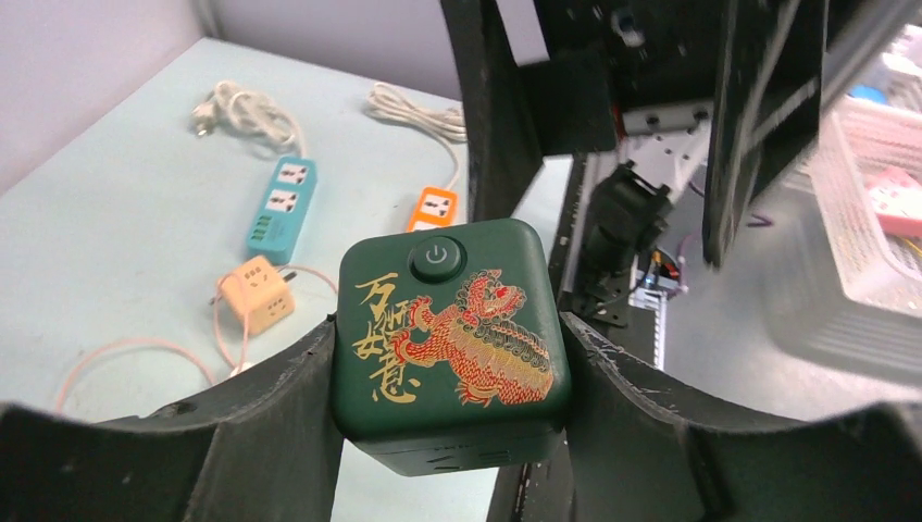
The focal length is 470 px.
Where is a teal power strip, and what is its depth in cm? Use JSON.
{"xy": [273, 231], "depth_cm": 56.7}
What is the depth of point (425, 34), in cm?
77.2
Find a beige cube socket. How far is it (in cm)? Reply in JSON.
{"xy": [270, 301], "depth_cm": 49.6}
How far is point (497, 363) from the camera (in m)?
0.107
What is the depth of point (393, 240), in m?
0.130
